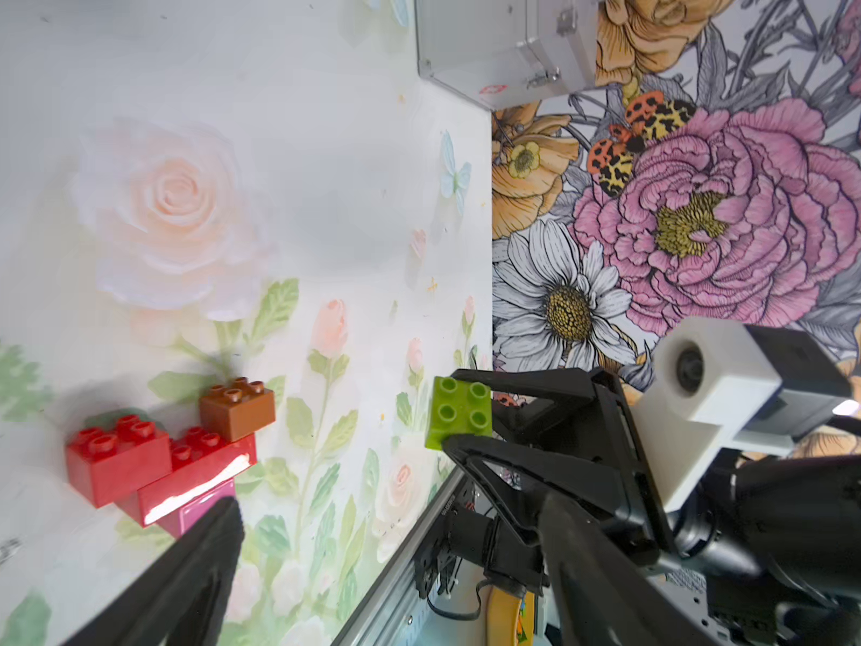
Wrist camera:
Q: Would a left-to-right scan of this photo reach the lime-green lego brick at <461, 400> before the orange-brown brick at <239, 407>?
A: No
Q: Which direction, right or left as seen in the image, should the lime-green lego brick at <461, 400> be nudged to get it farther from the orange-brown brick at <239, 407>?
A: Right
